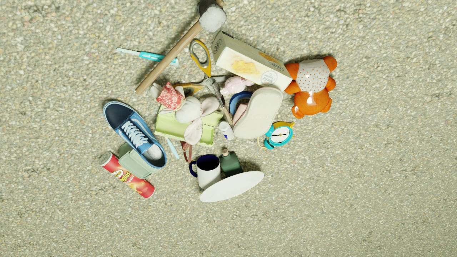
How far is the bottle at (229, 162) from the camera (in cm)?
111.8
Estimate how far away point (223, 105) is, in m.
0.939
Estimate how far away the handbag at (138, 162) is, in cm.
103.8
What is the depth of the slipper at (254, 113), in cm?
95.3
